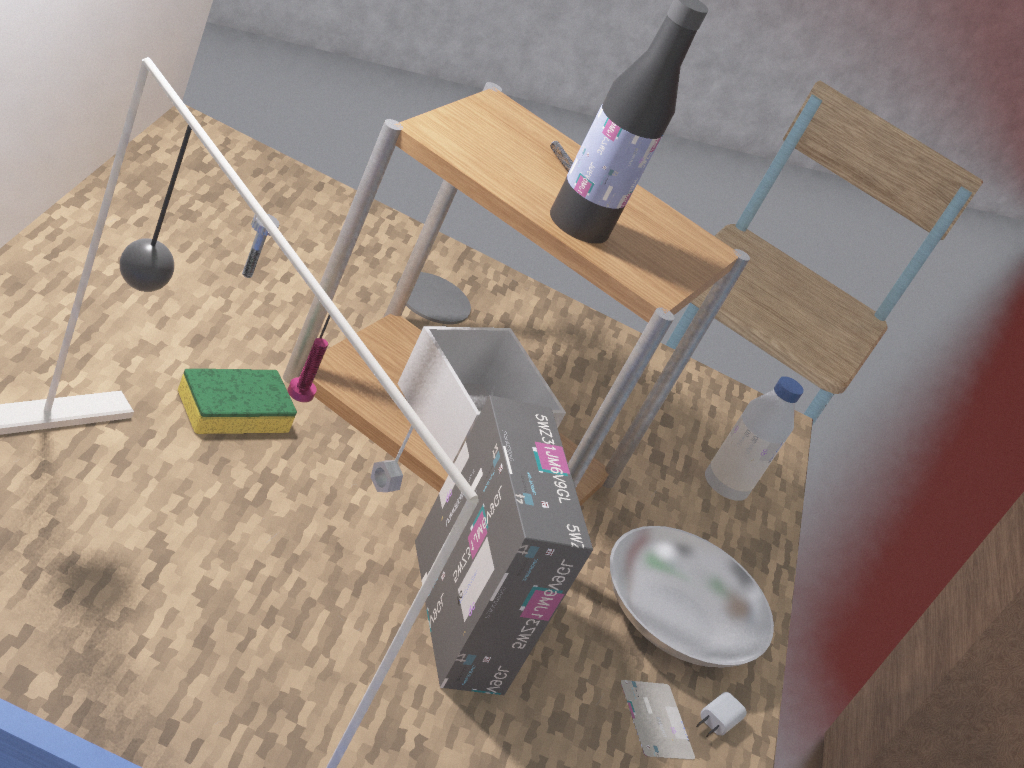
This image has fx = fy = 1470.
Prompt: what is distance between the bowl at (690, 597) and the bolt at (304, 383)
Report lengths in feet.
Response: approximately 2.1 ft

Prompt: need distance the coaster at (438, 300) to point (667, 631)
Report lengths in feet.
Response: approximately 1.7 ft

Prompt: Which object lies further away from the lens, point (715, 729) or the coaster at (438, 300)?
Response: the coaster at (438, 300)

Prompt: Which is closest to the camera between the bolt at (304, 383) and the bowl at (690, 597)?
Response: the bolt

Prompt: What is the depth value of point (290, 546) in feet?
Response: approximately 4.4 ft

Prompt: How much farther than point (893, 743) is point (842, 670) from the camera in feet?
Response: approximately 1.7 ft

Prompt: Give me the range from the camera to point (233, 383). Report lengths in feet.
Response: approximately 4.7 ft

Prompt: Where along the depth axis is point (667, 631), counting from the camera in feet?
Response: approximately 4.8 ft

